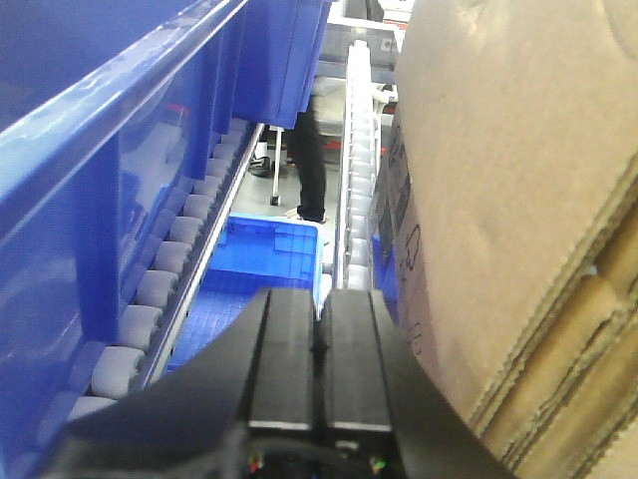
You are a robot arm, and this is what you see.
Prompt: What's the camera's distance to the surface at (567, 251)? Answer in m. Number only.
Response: 0.115

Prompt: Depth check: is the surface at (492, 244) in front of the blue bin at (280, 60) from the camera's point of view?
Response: Yes

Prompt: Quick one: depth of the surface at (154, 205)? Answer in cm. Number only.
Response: 33.0

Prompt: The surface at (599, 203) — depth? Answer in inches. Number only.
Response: 4.2

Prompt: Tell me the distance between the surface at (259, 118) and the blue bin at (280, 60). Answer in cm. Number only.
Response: 7.3

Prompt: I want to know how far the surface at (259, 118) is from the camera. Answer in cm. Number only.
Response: 57.6

